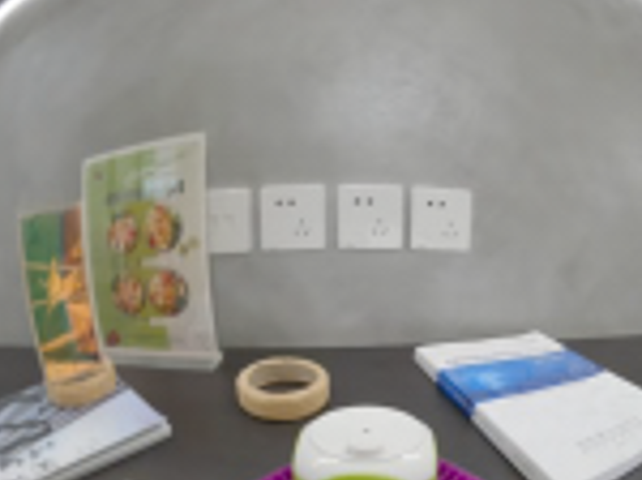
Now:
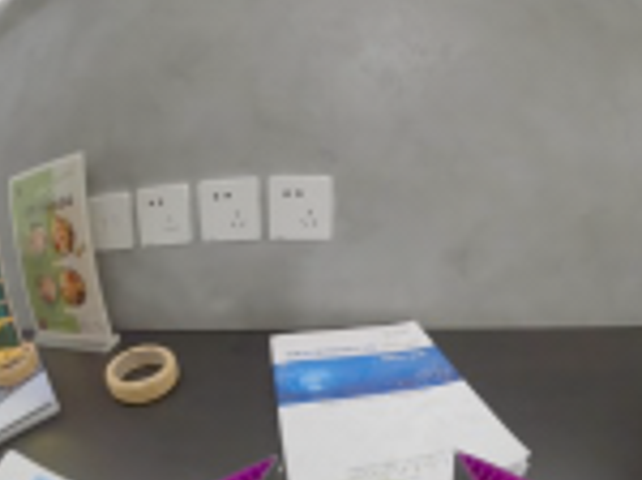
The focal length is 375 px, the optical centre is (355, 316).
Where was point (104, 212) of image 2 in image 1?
[216, 209]
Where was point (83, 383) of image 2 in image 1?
[194, 401]
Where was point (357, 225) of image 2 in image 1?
[490, 238]
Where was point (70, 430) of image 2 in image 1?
[195, 456]
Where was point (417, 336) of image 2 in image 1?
[547, 343]
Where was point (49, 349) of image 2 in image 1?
[124, 367]
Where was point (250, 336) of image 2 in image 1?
[380, 352]
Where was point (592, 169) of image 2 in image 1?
out of view
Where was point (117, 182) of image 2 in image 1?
[232, 177]
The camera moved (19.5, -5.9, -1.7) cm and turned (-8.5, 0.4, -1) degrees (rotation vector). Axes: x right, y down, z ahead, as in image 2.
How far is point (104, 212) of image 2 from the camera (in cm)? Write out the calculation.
Same point in image 1: (216, 209)
Lens distortion: too large to triangulate
Depth ~ 47.2 cm
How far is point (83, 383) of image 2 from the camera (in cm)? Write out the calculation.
Same point in image 1: (194, 401)
Lens distortion: too large to triangulate
Depth ~ 41.7 cm
